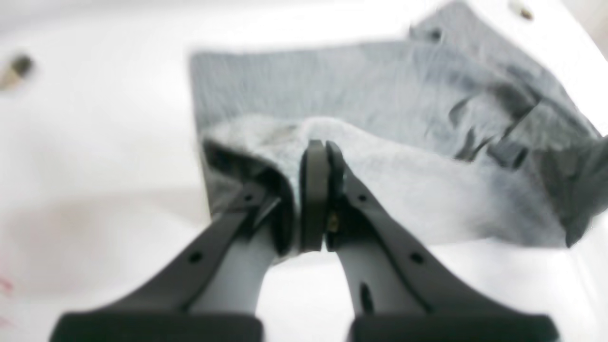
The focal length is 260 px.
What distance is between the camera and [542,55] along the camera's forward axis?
44.0cm

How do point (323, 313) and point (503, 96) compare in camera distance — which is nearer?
point (323, 313)

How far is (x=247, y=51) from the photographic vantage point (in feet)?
1.26

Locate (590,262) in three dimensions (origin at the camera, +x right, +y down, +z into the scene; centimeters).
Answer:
(34.3, 10.8, 30.7)

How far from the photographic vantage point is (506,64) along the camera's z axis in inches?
16.05

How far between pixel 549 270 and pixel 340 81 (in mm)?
352

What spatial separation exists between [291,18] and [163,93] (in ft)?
0.78

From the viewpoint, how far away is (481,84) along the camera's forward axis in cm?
38.5

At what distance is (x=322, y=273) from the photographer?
26.7 cm

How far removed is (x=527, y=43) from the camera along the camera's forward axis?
450 millimetres

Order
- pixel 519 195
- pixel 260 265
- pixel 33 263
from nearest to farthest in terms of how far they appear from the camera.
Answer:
1. pixel 260 265
2. pixel 33 263
3. pixel 519 195

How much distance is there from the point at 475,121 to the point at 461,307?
1.240 ft

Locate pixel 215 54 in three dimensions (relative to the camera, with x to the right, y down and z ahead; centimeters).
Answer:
(-13.6, -17.3, 37.4)

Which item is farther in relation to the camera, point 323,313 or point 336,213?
point 323,313

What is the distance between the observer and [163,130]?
31.6 cm

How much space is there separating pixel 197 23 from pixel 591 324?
645 millimetres

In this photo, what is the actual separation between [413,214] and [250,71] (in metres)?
0.29

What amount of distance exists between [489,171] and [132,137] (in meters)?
0.44

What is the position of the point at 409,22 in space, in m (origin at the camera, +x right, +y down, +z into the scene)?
(0.174, -0.264, 0.446)

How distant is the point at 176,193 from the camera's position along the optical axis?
0.29 meters

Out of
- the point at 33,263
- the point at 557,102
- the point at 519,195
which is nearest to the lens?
the point at 33,263

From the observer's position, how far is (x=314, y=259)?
0.27 metres

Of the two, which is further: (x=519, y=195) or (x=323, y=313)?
(x=519, y=195)
